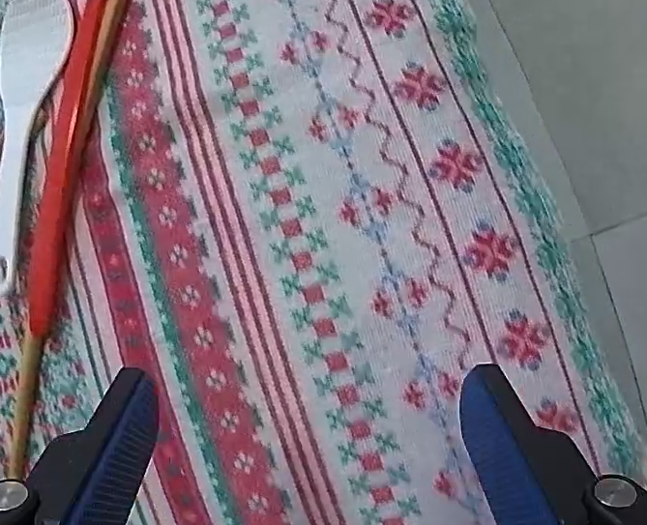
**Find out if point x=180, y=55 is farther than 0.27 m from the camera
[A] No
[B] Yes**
A

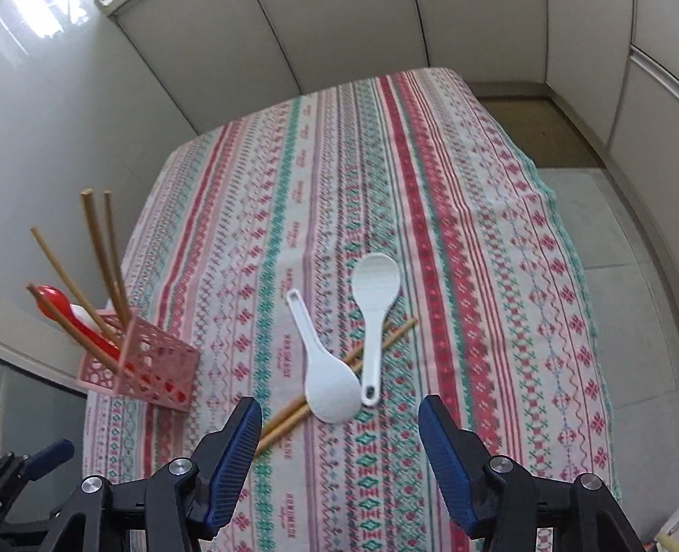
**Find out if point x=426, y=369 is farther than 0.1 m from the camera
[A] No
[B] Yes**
B

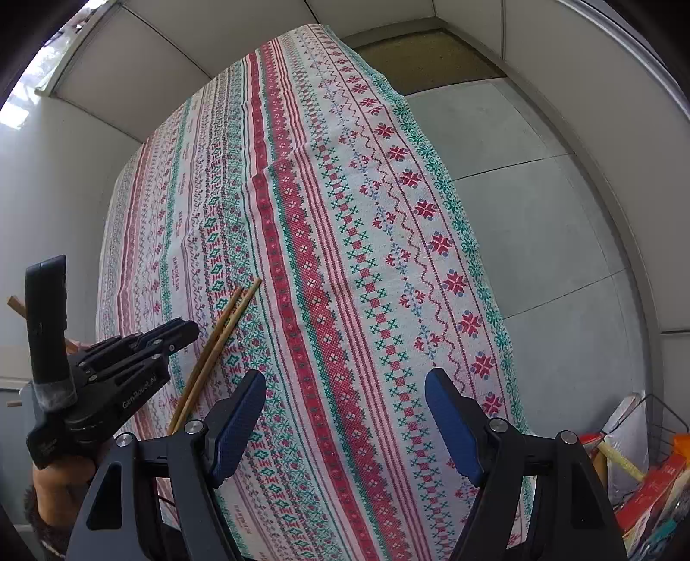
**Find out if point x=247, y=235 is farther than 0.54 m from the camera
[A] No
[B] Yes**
A

